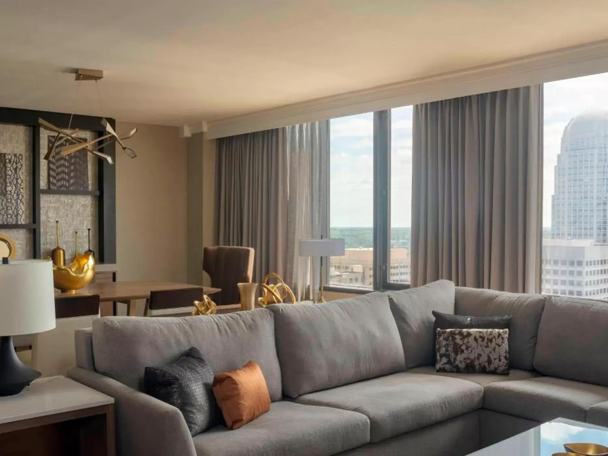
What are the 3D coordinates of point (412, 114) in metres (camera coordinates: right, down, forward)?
(0.99, -1.05, 6.23)

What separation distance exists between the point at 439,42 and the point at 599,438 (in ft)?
9.20

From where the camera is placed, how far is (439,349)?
4.15 m

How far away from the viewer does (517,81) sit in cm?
516

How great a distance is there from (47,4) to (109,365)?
80.4 inches

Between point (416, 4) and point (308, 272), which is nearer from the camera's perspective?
point (416, 4)

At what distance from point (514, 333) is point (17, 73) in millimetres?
4223

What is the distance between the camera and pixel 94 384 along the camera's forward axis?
289cm

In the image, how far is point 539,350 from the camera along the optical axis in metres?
4.08

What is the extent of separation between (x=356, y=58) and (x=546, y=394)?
2.72 metres

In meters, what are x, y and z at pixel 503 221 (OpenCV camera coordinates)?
(1.59, -0.05, 5.42)

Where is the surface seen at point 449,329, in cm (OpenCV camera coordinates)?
(91, 64, 423)

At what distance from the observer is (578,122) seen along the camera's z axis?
16.8ft

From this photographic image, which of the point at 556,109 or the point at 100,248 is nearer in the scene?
the point at 556,109

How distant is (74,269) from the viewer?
16.3 ft

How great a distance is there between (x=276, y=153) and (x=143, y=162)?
71.8 inches

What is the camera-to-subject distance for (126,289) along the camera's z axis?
5439 millimetres

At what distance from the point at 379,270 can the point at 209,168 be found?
2.85m

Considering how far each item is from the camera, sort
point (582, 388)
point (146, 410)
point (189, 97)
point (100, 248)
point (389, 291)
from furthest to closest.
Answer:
1. point (100, 248)
2. point (189, 97)
3. point (389, 291)
4. point (582, 388)
5. point (146, 410)

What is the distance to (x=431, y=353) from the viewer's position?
4.33 m

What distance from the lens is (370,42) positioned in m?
4.56

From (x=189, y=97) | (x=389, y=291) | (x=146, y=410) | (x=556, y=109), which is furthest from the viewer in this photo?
(x=189, y=97)
